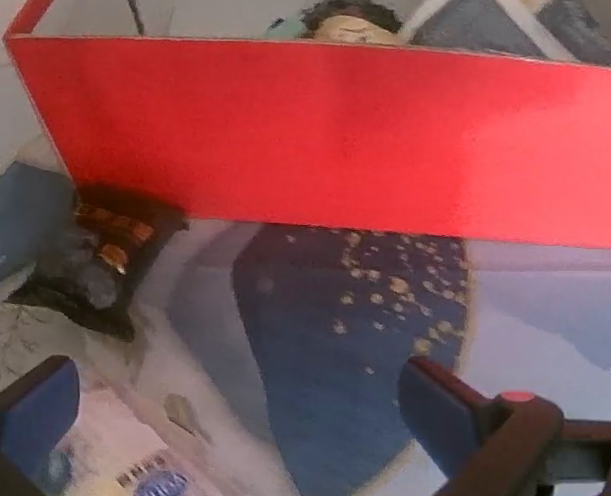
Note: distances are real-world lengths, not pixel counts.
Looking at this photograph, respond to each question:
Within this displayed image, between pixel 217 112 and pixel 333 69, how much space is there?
4.8cm

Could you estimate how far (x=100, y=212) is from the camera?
25.4 cm

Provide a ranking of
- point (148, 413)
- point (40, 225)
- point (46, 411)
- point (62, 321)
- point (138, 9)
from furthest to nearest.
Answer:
point (138, 9), point (40, 225), point (62, 321), point (148, 413), point (46, 411)

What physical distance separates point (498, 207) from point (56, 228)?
20.3 cm

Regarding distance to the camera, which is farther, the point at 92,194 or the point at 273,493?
the point at 92,194

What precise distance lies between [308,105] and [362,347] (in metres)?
0.099

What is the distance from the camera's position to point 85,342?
9.87 inches

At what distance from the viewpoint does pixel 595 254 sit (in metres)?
0.266

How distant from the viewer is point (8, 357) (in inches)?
9.71

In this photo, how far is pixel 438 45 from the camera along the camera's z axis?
10.38 inches

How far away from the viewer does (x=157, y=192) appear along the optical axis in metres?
0.268

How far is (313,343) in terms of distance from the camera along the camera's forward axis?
249 millimetres

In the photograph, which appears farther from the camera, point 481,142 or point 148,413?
point 148,413

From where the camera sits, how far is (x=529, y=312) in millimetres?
252

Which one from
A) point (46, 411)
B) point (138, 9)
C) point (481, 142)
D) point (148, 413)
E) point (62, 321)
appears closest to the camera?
point (46, 411)

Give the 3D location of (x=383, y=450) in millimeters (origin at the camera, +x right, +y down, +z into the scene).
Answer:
(30, 76, 224)

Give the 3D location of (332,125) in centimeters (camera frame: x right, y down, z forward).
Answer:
(1.0, -4.3, 21.6)

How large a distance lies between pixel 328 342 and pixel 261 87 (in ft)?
0.344

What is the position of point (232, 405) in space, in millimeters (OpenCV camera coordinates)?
(-28, 61, 235)

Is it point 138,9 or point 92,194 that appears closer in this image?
point 92,194

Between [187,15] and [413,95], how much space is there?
222 millimetres

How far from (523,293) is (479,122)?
8.8cm

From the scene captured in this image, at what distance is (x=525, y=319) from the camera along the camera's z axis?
0.251 metres
